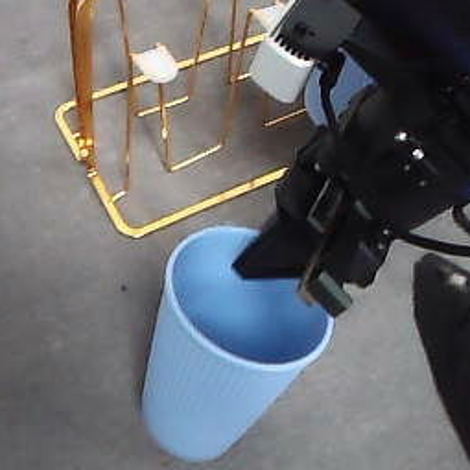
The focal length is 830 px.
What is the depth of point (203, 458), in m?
0.463
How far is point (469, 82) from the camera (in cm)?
31.4
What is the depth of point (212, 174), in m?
0.590
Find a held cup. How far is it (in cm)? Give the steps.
Pixel: (223, 364)
Opposite edges: (160, 293), (273, 401)
Apparent span = √((273 - 160)² + (401 - 293)²) = 156 px
Actual span ≈ 7.2 cm
Depth = focal length · actual span / apparent span = 830 · 7.2 / 156 = 38.3 cm
